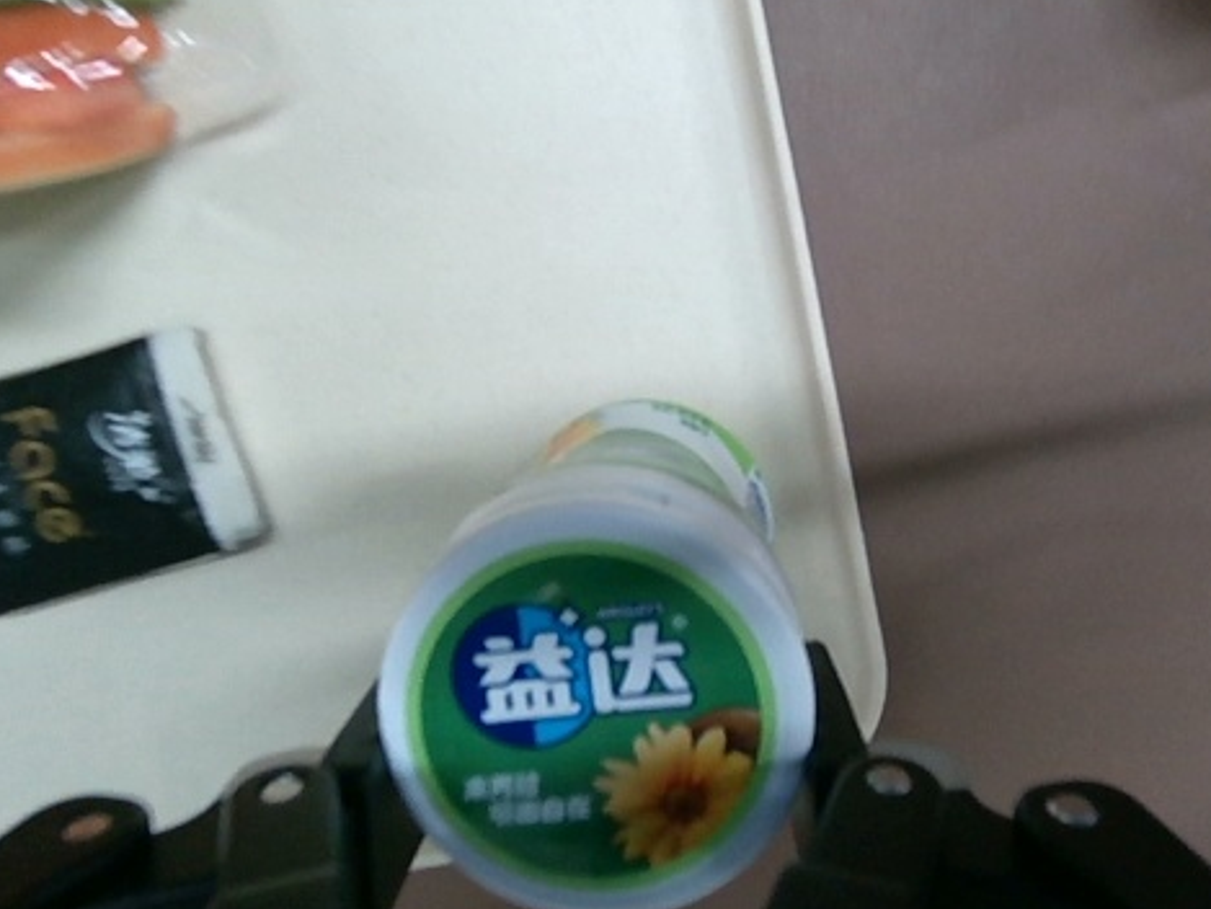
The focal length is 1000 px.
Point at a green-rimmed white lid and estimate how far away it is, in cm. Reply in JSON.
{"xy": [597, 724], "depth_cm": 12.2}
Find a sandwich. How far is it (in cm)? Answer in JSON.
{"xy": [1, 65], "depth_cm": 20.0}
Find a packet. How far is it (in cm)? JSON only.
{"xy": [60, 471], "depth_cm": 22.7}
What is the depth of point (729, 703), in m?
0.120
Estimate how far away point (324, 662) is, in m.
0.257
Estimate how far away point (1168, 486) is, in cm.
25.0
